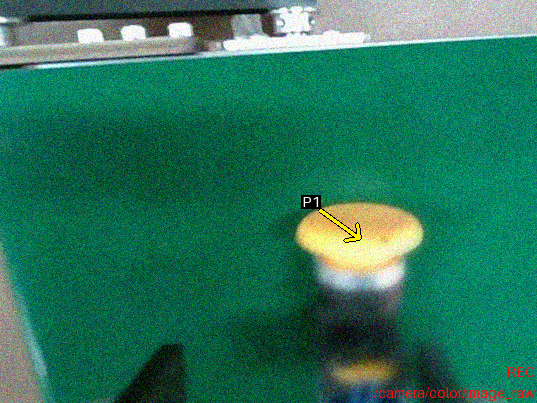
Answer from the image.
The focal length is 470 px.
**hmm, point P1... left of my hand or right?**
To grasp point P1, the jaws have to slide right.

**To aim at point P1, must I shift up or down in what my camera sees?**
The gripper, to aim squarely at point P1, must move in the image up.

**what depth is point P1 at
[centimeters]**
The photo places point P1 at a depth of 14.4 cm.

